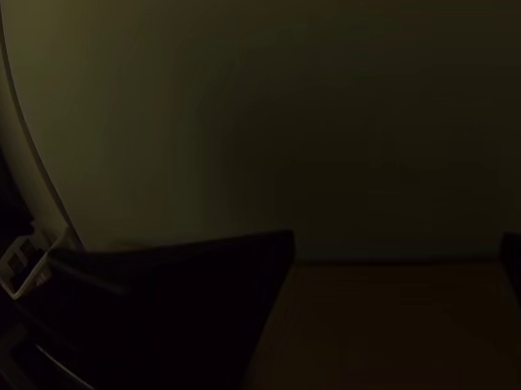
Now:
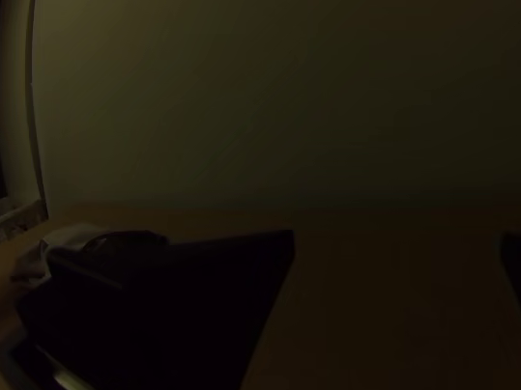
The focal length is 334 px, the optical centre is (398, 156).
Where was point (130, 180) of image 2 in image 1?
[159, 227]
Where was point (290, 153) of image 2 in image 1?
[328, 214]
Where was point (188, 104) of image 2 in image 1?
[202, 165]
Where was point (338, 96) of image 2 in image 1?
[377, 160]
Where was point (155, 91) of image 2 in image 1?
[160, 150]
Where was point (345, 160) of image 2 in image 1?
[389, 220]
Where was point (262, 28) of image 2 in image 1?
[269, 83]
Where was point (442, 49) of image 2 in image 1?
[500, 106]
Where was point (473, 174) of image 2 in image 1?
out of view
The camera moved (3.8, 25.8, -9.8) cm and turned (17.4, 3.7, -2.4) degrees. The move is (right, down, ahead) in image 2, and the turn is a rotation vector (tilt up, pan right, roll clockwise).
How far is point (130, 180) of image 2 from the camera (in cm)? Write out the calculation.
Same point in image 1: (159, 227)
Lens distortion: too large to triangulate
Depth ≈ 60.6 cm
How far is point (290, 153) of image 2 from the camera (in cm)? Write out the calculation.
Same point in image 1: (328, 214)
Lens distortion: small
Corrected for the turn = (328, 214) rotated by (-17.4, -3.7, 2.4) degrees = (291, 326)
Shift in y = 326 − 153 = 173 px
Pixels from centre = 326 − 156 = 170 px
Depth = (focal length × move down − pixels from centre × move ahead) / shift = (334 × 25.8 − 170 × (-9.8)) / 173 = (8617.2 − (-1666)) / 173 = 10283.2 / 173 = 59.4 cm
